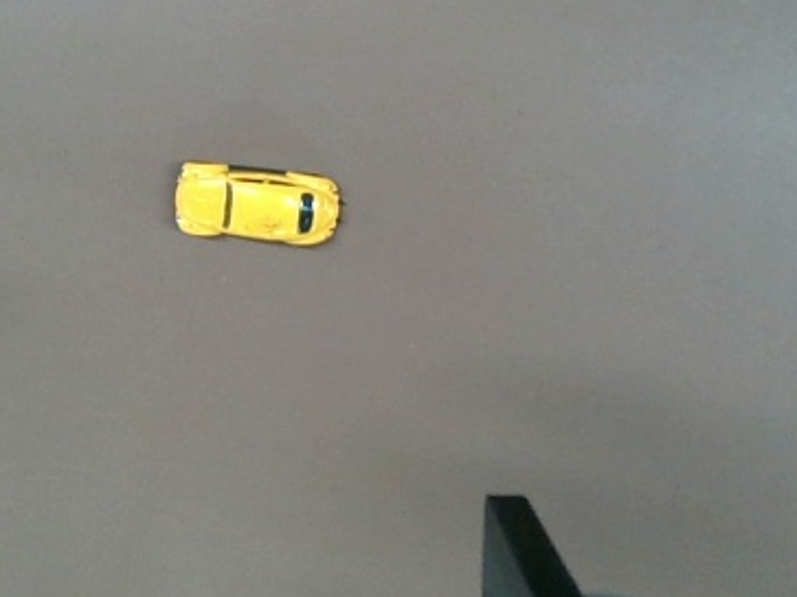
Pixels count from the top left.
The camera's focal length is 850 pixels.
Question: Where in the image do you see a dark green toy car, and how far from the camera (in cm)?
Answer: I can't see the dark green toy car here.

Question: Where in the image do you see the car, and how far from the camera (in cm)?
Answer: (260, 205), 53 centimeters

